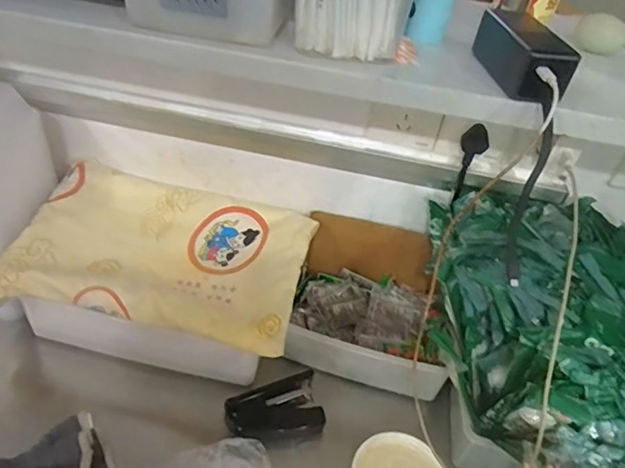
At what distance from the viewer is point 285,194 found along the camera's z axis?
28.70 inches

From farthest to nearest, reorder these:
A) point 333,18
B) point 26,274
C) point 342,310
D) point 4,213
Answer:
point 342,310 > point 4,213 > point 26,274 > point 333,18

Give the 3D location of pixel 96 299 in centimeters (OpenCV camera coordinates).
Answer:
(-25.7, 7.8, 58.0)

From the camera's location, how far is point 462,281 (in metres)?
0.567

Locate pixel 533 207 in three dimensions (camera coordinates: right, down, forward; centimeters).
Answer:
(27.2, -3.3, 62.5)

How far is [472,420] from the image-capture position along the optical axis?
23.64 inches

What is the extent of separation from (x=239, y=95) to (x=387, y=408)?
1.525ft

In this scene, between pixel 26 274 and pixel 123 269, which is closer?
pixel 26 274

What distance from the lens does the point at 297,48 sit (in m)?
0.526

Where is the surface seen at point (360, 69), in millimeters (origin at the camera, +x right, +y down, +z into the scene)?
(50, -176, 528)

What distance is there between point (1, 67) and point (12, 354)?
0.393 meters

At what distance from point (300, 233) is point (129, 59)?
0.307 metres

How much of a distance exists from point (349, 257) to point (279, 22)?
37.0 centimetres

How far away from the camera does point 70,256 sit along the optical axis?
25.02 inches

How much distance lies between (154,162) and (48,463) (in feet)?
1.328

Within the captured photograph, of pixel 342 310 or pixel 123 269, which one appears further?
pixel 342 310

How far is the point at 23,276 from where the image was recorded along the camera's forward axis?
57.1 centimetres

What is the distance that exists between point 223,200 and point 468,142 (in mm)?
350

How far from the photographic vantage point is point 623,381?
456mm

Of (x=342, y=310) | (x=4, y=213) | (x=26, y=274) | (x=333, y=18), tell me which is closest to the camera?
(x=333, y=18)

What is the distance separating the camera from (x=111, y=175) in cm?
72.3

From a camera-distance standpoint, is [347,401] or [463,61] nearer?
[463,61]

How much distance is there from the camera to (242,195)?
0.740 m
